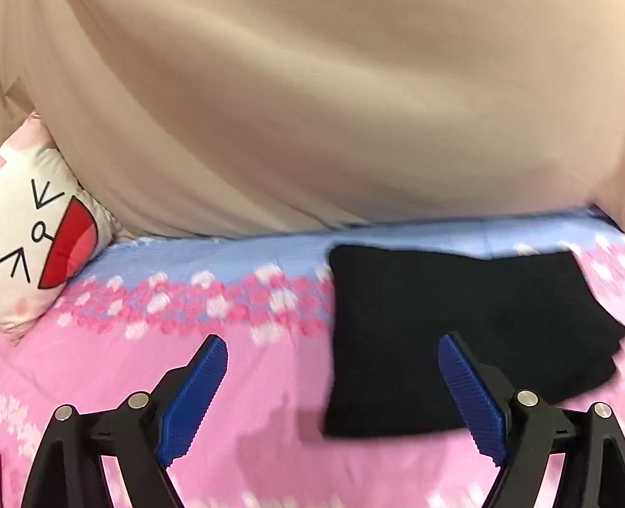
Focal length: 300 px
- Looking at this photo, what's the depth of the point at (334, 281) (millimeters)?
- 365 mm
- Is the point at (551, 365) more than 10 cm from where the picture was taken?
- yes
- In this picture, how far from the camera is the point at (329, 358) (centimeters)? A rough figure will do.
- 28 cm
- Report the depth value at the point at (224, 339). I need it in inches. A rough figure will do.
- 13 in
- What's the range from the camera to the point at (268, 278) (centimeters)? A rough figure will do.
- 40 cm
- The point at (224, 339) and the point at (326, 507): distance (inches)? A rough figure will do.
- 8 in
